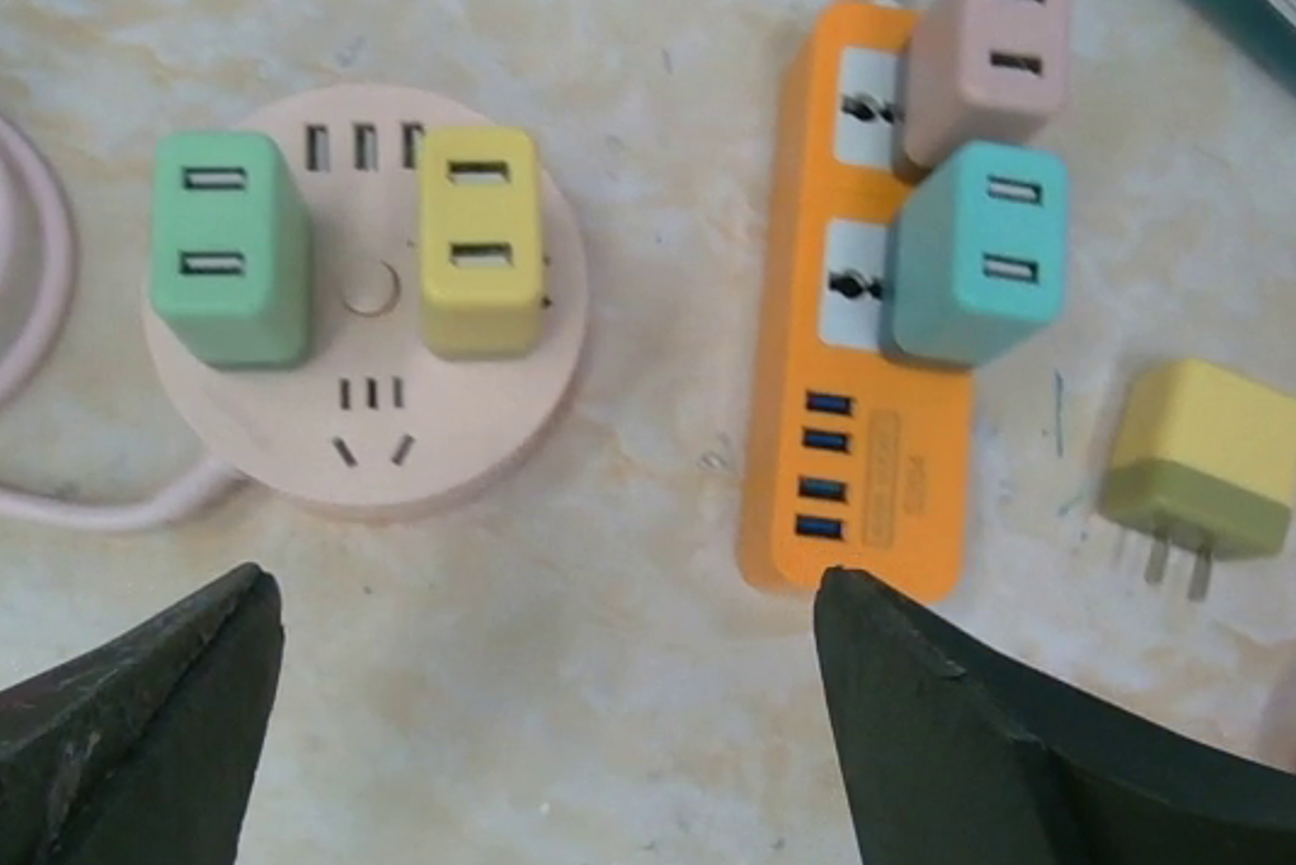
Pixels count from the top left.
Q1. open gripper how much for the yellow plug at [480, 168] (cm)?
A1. 2.5 cm.

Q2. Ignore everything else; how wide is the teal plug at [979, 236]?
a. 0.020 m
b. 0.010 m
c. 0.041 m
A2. c

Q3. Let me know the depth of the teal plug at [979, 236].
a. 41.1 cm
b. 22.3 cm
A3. b

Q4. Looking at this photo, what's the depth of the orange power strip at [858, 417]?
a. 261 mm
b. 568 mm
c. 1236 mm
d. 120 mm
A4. a

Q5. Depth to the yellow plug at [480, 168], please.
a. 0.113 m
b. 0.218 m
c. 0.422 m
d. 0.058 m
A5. b

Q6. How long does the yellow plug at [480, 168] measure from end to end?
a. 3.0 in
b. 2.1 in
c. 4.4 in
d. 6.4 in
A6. b

